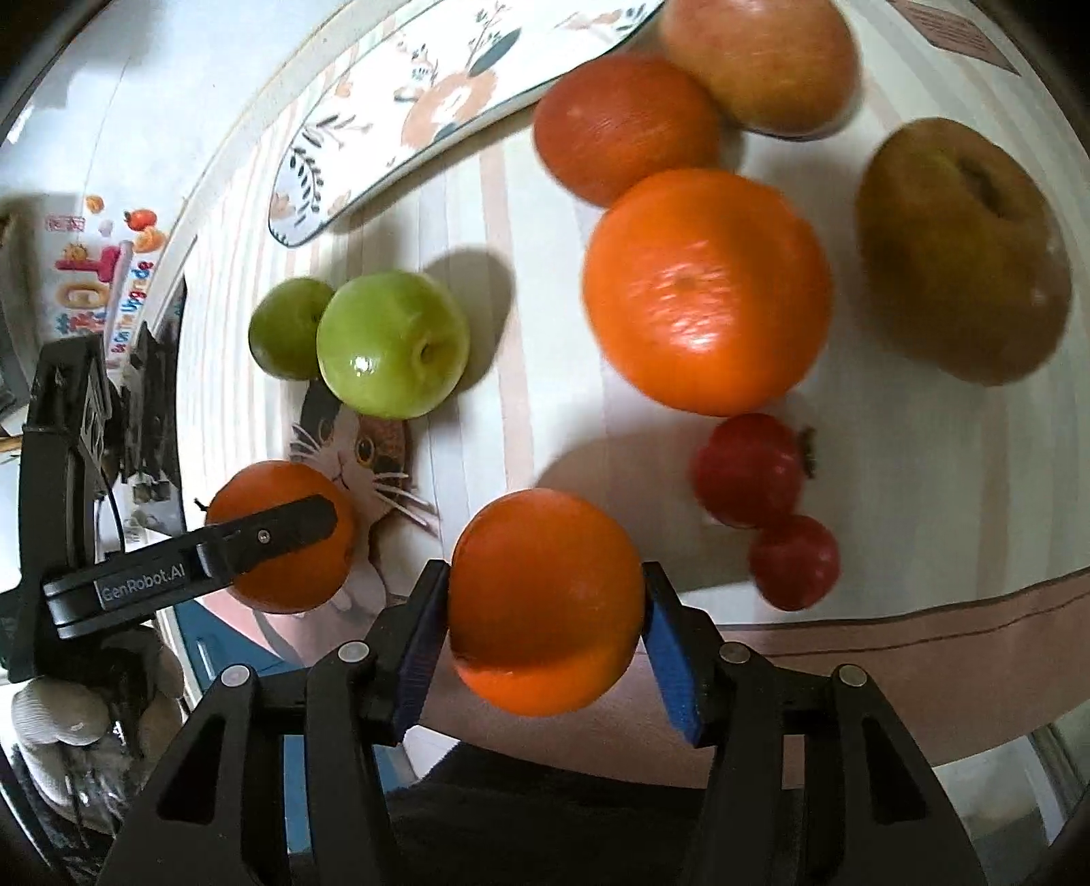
**Question:** Could you tell me the width of the orange at pixel column 545, row 600? I need it in cm. Format: JSON
**Answer:** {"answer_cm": 4.6}

**Question:** How far is the orange at pixel column 545, row 600 from me, looking through this camera? I need it in cm. Format: JSON
**Answer:** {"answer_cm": 8.7}

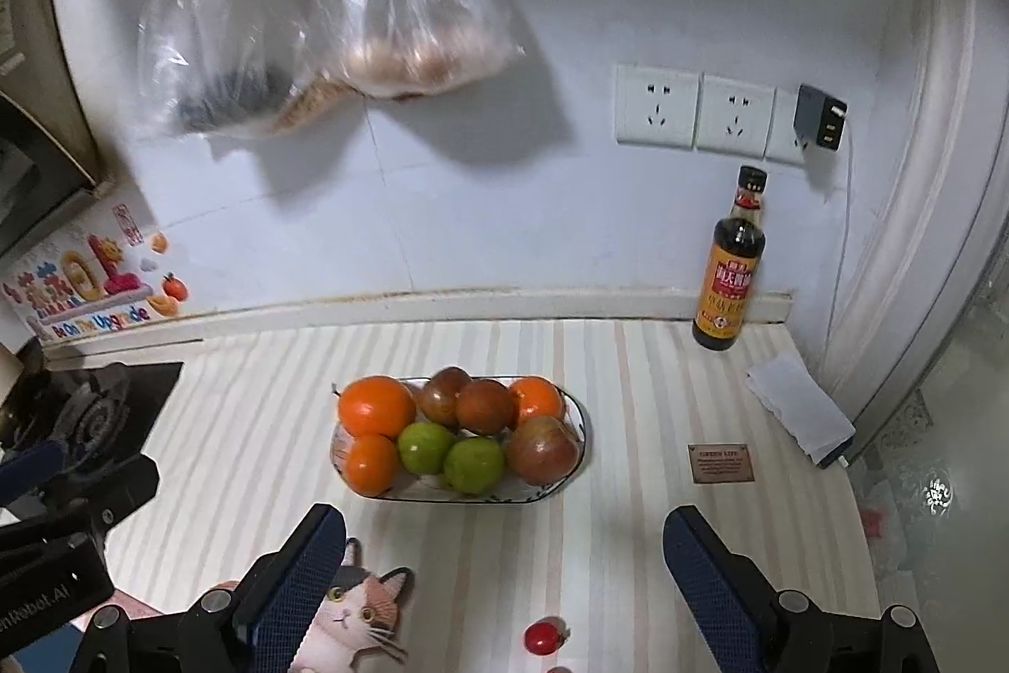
**Question:** How far is the small brown plaque at pixel column 722, row 463 from me, looking through this camera? I need it in cm. Format: JSON
**Answer:** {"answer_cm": 43.1}

